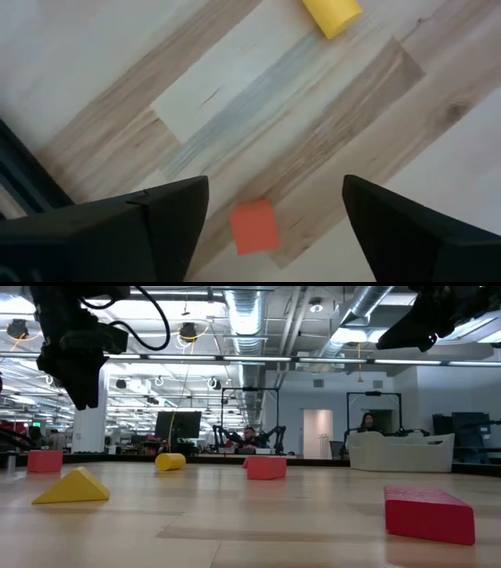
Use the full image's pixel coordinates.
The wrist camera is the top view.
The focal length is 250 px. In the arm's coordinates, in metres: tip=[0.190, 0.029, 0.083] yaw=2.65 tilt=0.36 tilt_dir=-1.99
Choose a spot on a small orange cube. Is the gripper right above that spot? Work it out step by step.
Small orange cube: at (254, 226)
Going straight down, the gripper lands at: (269, 168)
Offset right in the picture ≈ -0.011 m
Offset up in the picture ≈ -0.039 m
Picture right, in the arm's axes = (cos(yaw), sin(yaw)) = (cos(2.65), sin(2.65)) = (-0.882, 0.472)
Picture up, in the arm's axes = (-sin(yaw), cos(yaw)) = (-0.472, -0.882)
Move = offset right × picture right + offset up × picture up = -0.011 × (-0.882, 0.472) + (-0.039) × (-0.472, -0.882) = (0.028, 0.029) m
Goal = tip + move = (0.190, 0.029) + (0.028, 0.029) = (0.218, 0.058) m
Distance to move = √(0.028² + 0.029²) = 0.040 m
Lined up (within 0.02 m)? 0.040 ≥ 0.02, so no
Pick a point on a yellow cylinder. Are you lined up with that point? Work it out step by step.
Yellow cylinder: at (333, 15)
Going straight down, the gripper lands at: (269, 168)
Offset right in the picture ≈ 0.045 m
Offset up in the picture ≈ 0.109 m
Picture right, in the arm's axes = (cos(yaw), sin(yaw)) = (cos(2.65), sin(2.65)) = (-0.882, 0.472)
Picture up, in the arm's axes = (-sin(yaw), cos(yaw)) = (-0.472, -0.882)
Move = offset right × picture right + offset up × picture up = 0.045 × (-0.882, 0.472) + 0.109 × (-0.472, -0.882) = (-0.091, -0.075) m
Goal = tip + move = (0.190, 0.029) + (-0.091, -0.075) = (0.099, -0.046) m
Distance to move = √((-0.091)² + (-0.075)²) = 0.118 m
Lined up (within 0.02 m)? 0.118 ≥ 0.02, so no
